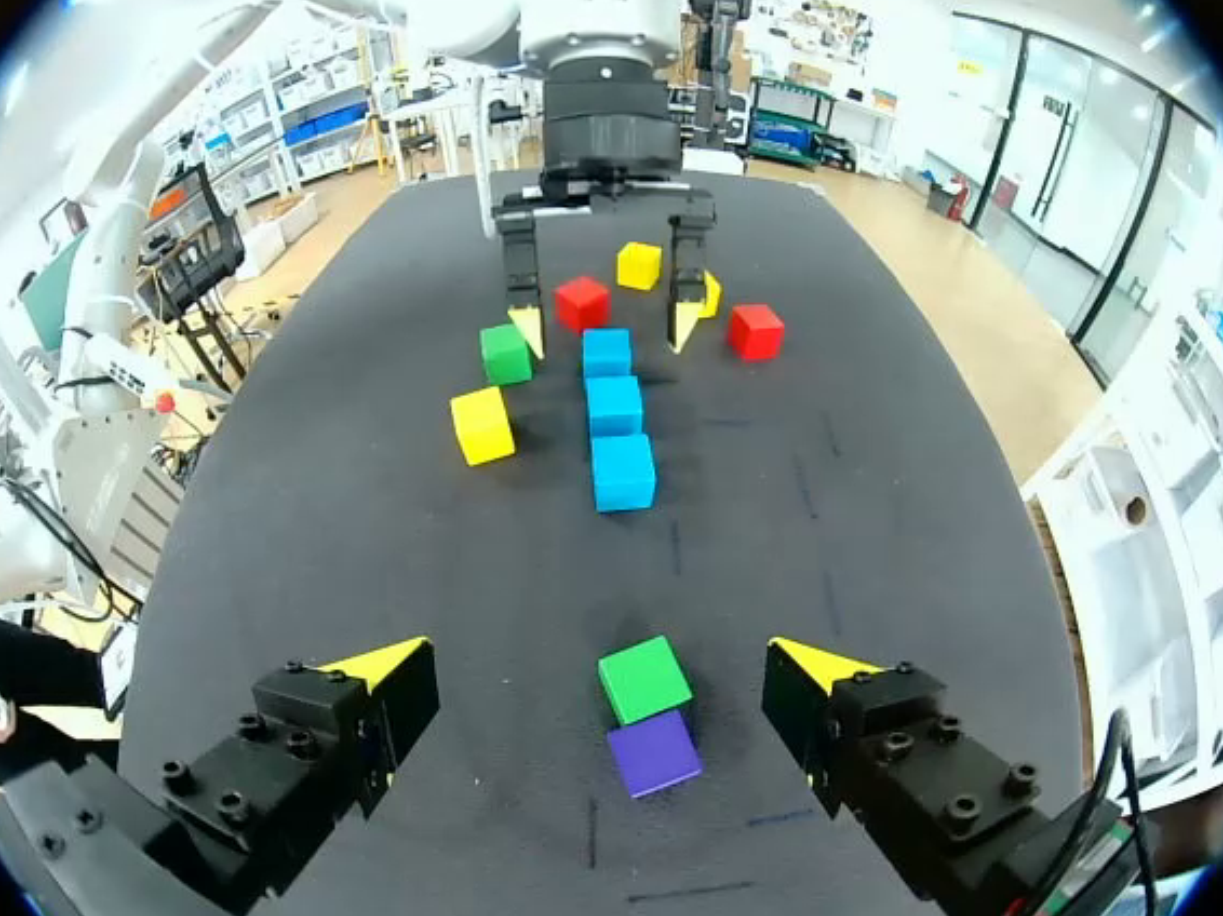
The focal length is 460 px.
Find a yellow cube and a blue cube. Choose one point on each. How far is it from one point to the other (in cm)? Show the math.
Yellow cube: at (480, 413), depth ≈ 24.9 cm
Blue cube: at (625, 467), depth ≈ 23.2 cm
Offset in the image plane ≈ 8.7 cm
Depth offset = 24.9 - 23.2 = 1.7 cm
Straight-line distance = √(offset in the image plane² + depth offset²) = √(8.7² + 1.7²) = 8.9 cm
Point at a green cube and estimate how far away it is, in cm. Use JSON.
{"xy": [642, 679], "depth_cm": 17.4}
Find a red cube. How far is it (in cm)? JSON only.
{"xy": [755, 329], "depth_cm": 30.1}
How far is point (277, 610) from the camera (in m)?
0.208
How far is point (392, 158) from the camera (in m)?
2.822
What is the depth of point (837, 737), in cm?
6.8
